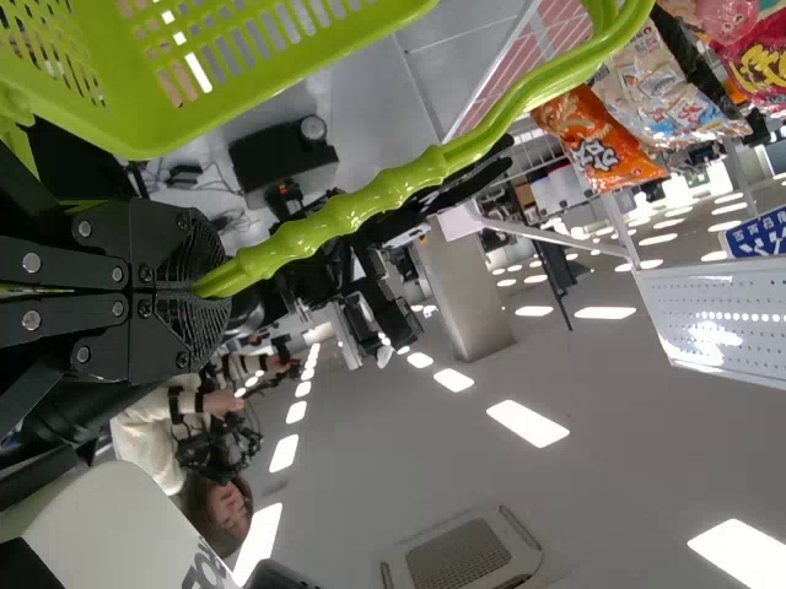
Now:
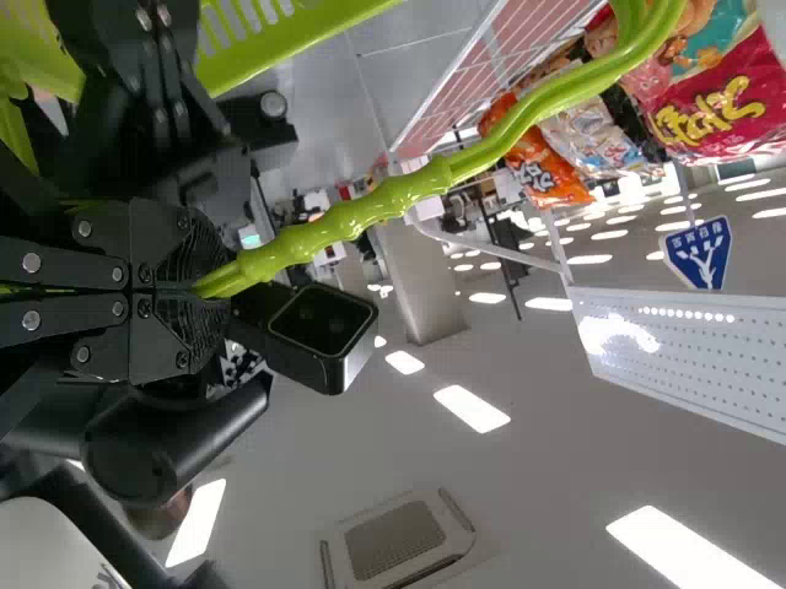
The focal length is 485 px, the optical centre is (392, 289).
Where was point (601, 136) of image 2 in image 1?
[673, 97]
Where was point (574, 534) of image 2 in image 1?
[651, 551]
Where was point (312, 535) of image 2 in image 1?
[372, 556]
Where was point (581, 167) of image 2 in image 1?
[647, 138]
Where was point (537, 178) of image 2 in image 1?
[598, 156]
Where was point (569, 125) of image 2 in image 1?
[637, 89]
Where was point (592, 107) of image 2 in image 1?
[662, 66]
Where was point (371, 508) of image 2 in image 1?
[430, 528]
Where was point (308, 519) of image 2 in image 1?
[367, 541]
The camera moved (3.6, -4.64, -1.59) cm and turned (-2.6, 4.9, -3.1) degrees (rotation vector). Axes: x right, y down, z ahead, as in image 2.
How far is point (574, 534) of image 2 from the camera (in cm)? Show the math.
Same point in image 1: (651, 551)
Lens distortion: small
Without the rotation = (651, 551) rotated by (2.6, -4.9, 3.1) degrees = (582, 525)
Disparity in y = 525 − 534 = -9 px, too small to triangulate
Depth by eye ≈ 234.8 cm
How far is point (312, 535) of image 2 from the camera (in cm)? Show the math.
Same point in image 1: (372, 556)
Lens distortion: small
Without the rotation = (372, 556) rotated by (2.6, -4.9, 3.1) degrees = (318, 528)
Disparity in y = 528 − 535 = -7 px, too small to triangulate
Depth by eye ≈ 301.3 cm
